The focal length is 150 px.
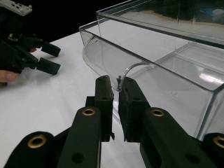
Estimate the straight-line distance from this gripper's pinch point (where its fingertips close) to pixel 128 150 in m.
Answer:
0.082

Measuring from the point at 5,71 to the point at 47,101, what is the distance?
0.379ft

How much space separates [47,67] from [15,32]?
8.1cm

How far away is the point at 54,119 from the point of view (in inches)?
8.22

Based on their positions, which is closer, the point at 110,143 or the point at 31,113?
the point at 110,143

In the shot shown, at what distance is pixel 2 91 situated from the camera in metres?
0.281

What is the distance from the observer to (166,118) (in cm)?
6.8

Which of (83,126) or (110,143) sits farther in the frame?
(110,143)

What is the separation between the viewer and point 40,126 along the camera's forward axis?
0.202 metres

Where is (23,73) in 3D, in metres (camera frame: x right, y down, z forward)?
(-0.197, -0.024, 0.324)

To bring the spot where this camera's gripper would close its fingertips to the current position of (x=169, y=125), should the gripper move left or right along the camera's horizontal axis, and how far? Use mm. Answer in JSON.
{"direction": "right", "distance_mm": 22}

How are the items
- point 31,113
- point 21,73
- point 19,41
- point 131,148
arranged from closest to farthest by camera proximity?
point 131,148 → point 31,113 → point 19,41 → point 21,73

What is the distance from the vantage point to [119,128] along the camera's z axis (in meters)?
0.183

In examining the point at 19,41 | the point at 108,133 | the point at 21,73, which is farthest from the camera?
the point at 21,73

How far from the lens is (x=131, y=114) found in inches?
3.10

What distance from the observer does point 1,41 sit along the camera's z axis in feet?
0.780

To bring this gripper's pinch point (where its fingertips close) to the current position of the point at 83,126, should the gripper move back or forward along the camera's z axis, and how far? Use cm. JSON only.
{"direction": "back", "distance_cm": 5.1}

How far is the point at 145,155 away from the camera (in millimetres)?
74

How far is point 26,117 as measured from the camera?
0.219m

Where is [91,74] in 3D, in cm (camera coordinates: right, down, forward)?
(-3.8, -1.8, 28.2)

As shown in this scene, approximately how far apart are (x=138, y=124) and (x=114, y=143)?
0.100 m

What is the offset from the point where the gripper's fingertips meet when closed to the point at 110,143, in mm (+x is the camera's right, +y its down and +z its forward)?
(-3, 60, 57)

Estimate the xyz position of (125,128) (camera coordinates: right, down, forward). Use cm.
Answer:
(0.7, 2.4, 8.4)

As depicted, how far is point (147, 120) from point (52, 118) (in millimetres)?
176

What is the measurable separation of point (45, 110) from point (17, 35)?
156mm

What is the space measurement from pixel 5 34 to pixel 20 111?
0.142 m

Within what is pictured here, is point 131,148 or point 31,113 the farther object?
point 31,113
